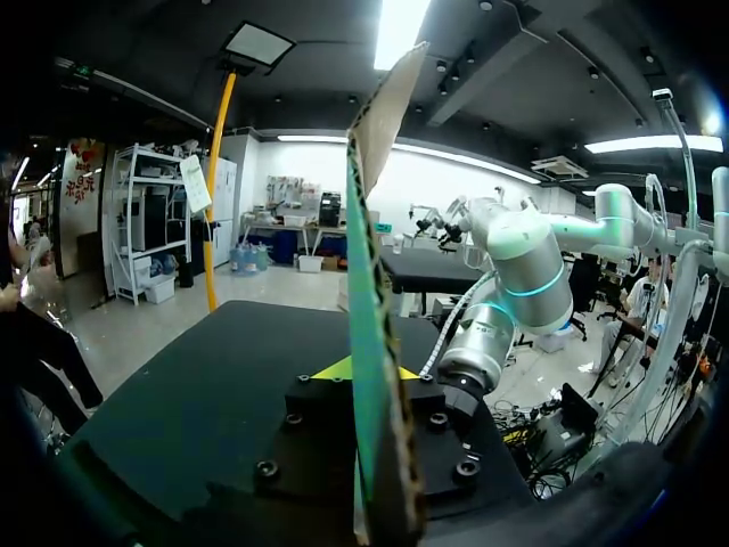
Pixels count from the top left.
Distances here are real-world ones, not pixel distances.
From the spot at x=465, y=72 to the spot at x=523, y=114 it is 1.8 metres.
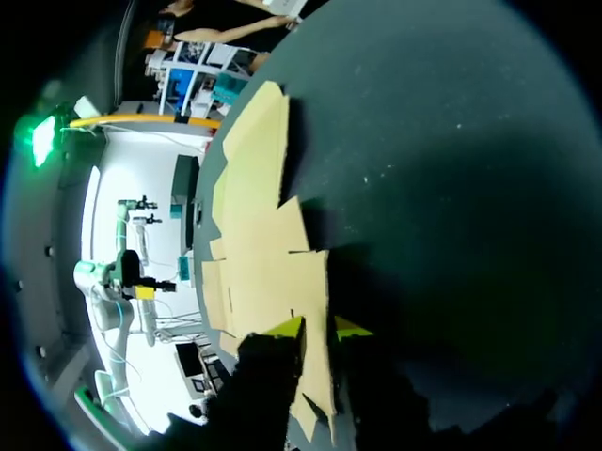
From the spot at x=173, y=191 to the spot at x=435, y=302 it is 1.5 metres.
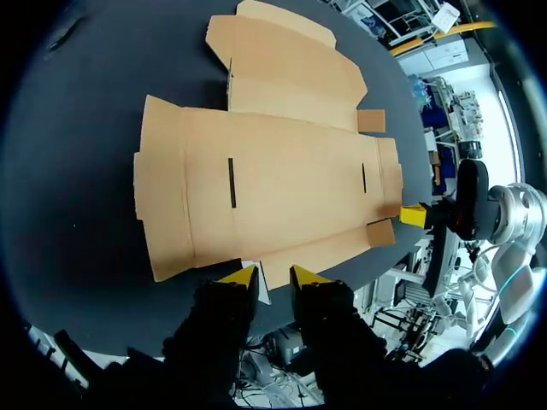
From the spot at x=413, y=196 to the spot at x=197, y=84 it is 0.5 metres.
